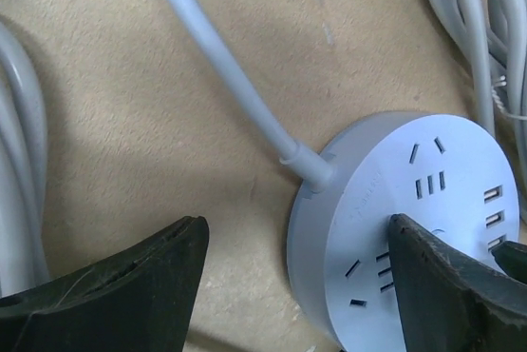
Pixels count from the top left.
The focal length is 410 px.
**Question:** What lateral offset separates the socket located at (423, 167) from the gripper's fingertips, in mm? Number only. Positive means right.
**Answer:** 49

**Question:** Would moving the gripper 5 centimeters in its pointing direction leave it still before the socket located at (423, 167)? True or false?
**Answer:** false

